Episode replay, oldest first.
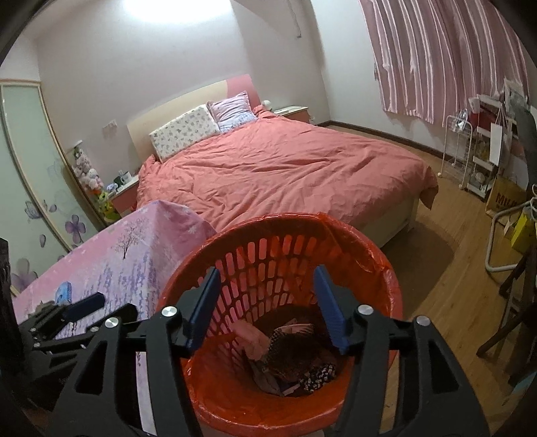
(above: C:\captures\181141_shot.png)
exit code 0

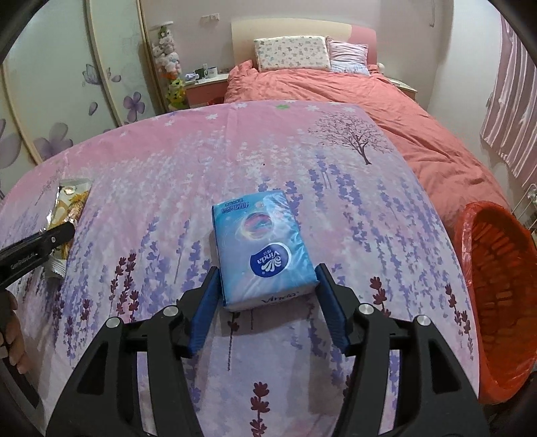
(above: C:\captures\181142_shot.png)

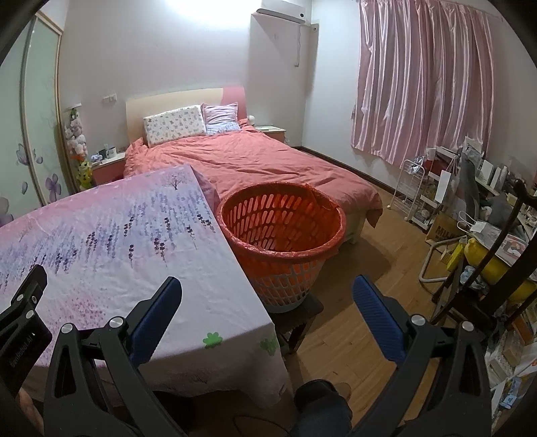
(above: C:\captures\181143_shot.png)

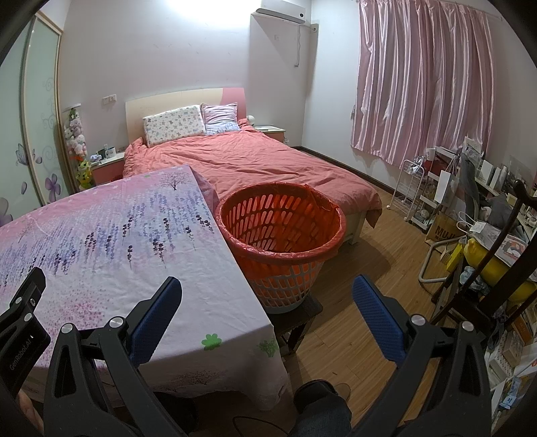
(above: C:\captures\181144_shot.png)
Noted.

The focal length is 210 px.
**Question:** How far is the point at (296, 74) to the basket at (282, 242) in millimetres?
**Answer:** Just about 2890mm.

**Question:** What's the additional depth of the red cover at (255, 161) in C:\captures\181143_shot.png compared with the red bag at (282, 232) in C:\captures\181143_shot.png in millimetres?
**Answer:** 804mm behind.

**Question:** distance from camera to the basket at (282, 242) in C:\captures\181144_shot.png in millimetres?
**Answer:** About 602mm.

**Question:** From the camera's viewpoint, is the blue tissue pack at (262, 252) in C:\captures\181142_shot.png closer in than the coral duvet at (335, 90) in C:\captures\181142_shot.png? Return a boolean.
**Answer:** True

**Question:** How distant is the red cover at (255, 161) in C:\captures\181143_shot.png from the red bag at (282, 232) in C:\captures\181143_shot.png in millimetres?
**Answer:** Close to 921mm.

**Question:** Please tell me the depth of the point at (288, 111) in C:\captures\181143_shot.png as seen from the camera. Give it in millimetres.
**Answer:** The point at (288, 111) in C:\captures\181143_shot.png sits about 2756mm away.

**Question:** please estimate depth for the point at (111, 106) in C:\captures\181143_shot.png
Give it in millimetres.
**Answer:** It's about 1488mm away.

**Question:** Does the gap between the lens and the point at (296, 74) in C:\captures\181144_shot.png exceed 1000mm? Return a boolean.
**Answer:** True

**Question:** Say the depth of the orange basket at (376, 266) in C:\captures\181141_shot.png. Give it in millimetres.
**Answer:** Roughly 183mm from the viewpoint.

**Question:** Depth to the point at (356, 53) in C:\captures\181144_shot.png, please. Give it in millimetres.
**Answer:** About 1801mm.

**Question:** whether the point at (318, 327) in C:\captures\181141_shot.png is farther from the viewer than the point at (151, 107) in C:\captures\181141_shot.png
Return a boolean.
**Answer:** False

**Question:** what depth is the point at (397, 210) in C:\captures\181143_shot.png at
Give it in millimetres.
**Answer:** About 1810mm from the camera.

